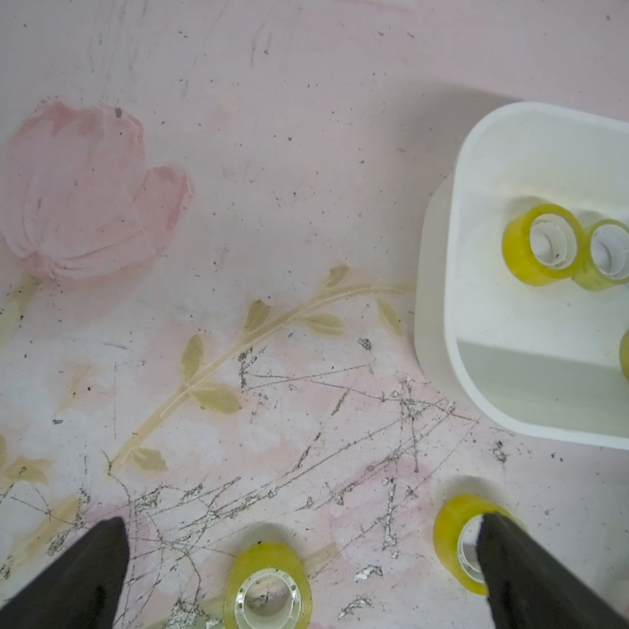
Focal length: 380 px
> Looking at the image, is the yellow tape roll @ (x=266, y=623) situated on the gripper's left or right?
left
> If the gripper moves 10 cm in the direction it points, is it still short of the yellow tape roll @ (x=266, y=623), or not? True or false?
false
